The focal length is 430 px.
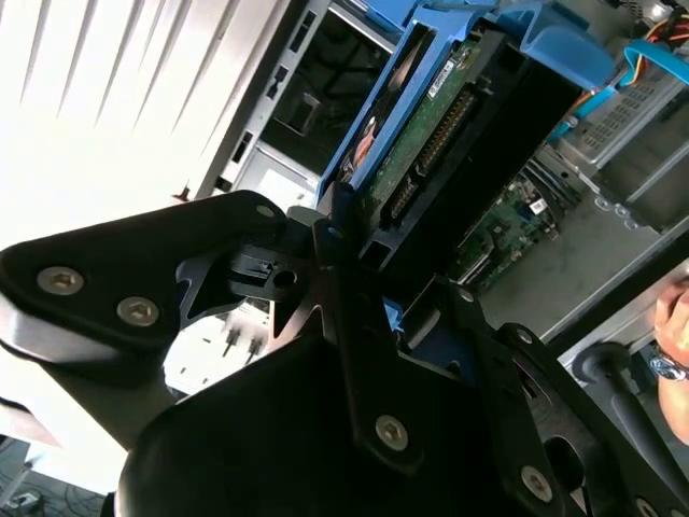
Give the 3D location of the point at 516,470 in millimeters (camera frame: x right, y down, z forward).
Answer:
(29, 36, 72)

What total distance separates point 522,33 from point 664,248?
324 millimetres

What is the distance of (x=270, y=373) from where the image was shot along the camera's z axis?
7.5 cm

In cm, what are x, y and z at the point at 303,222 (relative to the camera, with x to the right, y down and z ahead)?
(-1.2, -1.0, 12.3)

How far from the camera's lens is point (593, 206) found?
461 millimetres

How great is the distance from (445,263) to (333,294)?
0.161 ft

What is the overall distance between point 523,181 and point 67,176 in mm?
543

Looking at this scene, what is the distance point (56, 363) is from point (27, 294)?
1.2cm

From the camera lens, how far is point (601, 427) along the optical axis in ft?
0.324

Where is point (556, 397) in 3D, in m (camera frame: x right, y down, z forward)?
(0.052, 0.035, 0.105)

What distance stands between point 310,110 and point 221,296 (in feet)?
0.782

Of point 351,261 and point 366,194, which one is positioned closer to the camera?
point 351,261

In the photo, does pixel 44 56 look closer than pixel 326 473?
No

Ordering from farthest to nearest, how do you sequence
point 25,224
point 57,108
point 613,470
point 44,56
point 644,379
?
1. point 644,379
2. point 25,224
3. point 57,108
4. point 44,56
5. point 613,470

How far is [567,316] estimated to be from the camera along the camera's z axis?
1.262 feet

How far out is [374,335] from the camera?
0.085m

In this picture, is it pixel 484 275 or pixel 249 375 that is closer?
pixel 249 375

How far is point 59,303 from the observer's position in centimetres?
6.7

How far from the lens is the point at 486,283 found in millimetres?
550

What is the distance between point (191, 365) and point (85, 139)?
0.375 m

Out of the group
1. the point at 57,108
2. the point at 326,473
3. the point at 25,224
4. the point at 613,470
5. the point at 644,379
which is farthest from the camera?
the point at 644,379

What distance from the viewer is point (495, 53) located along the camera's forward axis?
0.102 meters

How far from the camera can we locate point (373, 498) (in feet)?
0.205
